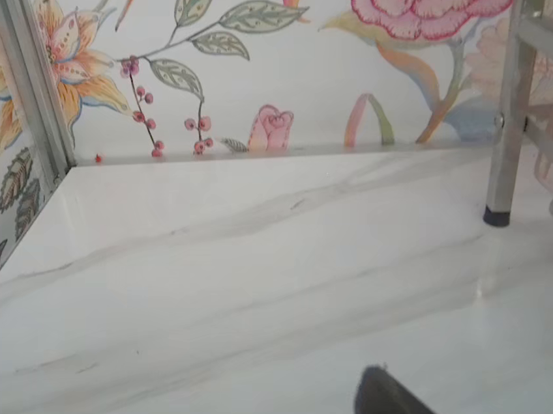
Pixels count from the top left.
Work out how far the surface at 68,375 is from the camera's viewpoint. 28.8 cm
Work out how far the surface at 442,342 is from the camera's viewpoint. 32.1 cm
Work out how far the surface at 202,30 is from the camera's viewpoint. 47.5 cm
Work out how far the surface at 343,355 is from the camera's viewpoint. 31.1 cm
